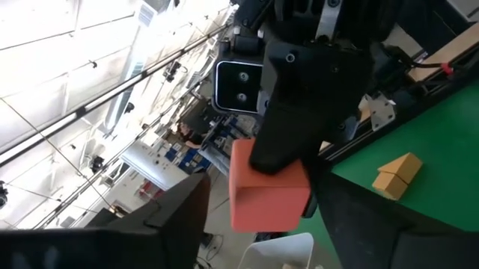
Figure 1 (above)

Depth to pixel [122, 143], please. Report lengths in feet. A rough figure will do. approx. 15 feet
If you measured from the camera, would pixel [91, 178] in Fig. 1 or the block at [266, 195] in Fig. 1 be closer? the block at [266, 195] in Fig. 1
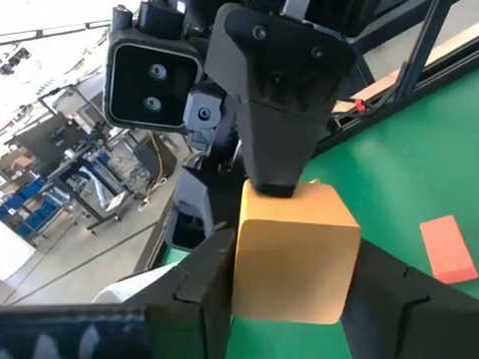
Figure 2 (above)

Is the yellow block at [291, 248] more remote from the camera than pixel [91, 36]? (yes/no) no
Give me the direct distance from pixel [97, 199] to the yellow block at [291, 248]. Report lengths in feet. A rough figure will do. approx. 16 feet
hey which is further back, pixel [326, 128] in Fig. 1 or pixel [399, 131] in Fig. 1 pixel [399, 131] in Fig. 1
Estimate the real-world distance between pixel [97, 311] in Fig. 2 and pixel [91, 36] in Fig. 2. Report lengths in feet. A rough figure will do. approx. 18 feet
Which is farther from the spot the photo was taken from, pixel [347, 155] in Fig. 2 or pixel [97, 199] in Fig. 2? pixel [97, 199] in Fig. 2
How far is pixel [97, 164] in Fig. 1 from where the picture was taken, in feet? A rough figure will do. approx. 15 feet
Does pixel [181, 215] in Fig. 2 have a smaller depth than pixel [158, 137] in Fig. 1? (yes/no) yes
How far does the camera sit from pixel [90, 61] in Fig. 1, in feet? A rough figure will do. approx. 11 feet
